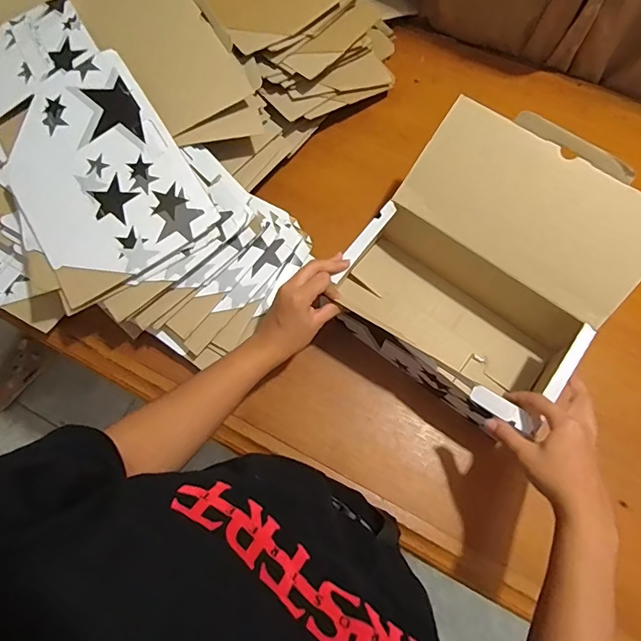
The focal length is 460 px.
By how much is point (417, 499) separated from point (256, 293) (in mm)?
316

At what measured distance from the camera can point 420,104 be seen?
2.465ft

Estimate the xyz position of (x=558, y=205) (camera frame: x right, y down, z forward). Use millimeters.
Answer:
(270, -132, 529)

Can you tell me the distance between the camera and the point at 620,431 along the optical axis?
23.76 inches

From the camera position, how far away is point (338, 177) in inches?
27.34

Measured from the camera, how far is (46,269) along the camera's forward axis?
536 millimetres

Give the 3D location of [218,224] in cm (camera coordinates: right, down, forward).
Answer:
(-12.2, -11.6, 54.2)

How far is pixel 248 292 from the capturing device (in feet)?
1.941

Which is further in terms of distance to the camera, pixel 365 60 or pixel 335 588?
pixel 365 60

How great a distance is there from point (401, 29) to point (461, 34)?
0.104 meters

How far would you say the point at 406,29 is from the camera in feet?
2.616

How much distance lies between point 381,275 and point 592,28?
1.604 ft

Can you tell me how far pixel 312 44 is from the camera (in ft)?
2.132

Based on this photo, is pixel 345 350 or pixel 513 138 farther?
pixel 345 350

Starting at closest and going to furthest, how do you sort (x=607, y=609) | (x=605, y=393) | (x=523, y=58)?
1. (x=607, y=609)
2. (x=605, y=393)
3. (x=523, y=58)

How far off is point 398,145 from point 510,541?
565 millimetres

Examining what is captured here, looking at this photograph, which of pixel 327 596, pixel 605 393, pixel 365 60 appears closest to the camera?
pixel 327 596

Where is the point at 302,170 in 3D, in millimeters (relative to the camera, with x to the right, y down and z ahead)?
(-27, -230, 692)

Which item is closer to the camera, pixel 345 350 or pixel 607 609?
pixel 607 609

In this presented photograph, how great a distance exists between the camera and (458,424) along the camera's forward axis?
633 millimetres

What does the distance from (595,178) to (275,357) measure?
15.66 inches

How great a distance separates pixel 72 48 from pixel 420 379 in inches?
23.92

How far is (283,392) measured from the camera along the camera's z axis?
61.4 cm
